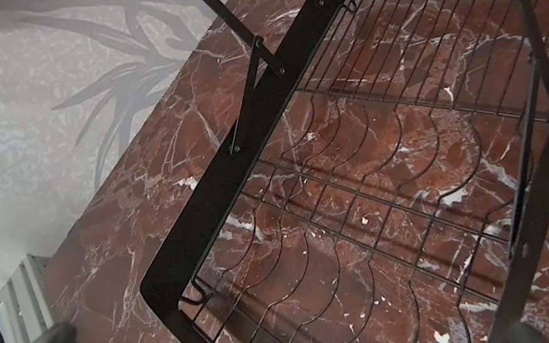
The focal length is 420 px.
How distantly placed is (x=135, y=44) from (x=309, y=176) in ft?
1.64

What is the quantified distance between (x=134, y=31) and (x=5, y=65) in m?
0.21

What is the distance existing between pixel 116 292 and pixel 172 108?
276 millimetres

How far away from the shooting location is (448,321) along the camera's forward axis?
1.024 feet

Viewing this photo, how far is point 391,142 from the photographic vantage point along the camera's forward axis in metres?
0.40

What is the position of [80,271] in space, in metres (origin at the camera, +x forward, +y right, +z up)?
(0.651, -0.279, -0.127)

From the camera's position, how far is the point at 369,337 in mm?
343

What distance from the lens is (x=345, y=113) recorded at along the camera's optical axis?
0.46 meters

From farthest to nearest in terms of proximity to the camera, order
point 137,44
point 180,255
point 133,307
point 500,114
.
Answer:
1. point 137,44
2. point 133,307
3. point 180,255
4. point 500,114

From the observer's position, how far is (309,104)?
0.50 metres

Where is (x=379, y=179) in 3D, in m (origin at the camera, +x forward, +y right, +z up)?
(0.395, 0.097, -0.004)

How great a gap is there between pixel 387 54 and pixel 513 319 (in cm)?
28.1

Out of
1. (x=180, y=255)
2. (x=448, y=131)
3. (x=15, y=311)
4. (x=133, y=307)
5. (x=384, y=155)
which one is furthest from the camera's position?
(x=15, y=311)

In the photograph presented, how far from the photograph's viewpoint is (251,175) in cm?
50.6

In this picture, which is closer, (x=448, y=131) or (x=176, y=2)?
(x=448, y=131)

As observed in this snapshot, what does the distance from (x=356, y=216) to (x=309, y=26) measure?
0.703ft

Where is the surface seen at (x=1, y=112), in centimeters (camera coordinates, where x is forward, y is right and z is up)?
(69.1, -43.9, 9.3)

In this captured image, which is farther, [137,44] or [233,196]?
[137,44]

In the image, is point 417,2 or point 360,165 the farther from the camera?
point 417,2

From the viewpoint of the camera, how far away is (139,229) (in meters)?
0.60

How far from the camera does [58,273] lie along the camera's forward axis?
68.5cm

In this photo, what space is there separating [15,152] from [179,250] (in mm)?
454

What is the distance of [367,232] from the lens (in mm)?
380
